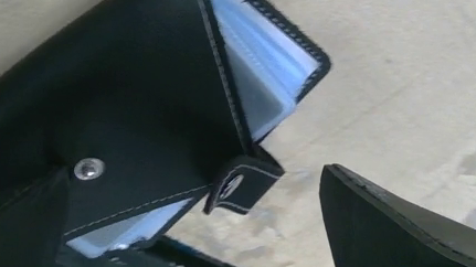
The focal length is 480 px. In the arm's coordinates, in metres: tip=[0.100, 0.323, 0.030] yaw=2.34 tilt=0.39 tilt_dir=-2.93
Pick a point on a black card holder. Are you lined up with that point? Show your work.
Black card holder: at (133, 94)
Going straight down, the gripper lands at: (184, 164)
Gap right in the picture: about -0.015 m
Gap up in the picture: about 0.027 m
Picture right, in the arm's axes = (cos(yaw), sin(yaw)) = (cos(2.34), sin(2.34)) = (-0.696, 0.718)
Picture up, in the arm's axes = (-sin(yaw), cos(yaw)) = (-0.718, -0.696)
Move = gap right * picture right + gap up * picture up = -0.015 * (-0.696, 0.718) + 0.027 * (-0.718, -0.696) = (-0.009, -0.030) m
Target = tip + move = (0.100, 0.323) + (-0.009, -0.030) = (0.091, 0.293) m
Distance to move = sqrt((-0.009)^2 + (-0.030)^2) = 0.031 m
Lined up (within 0.02 m)? 0.031 >= 0.02, so no
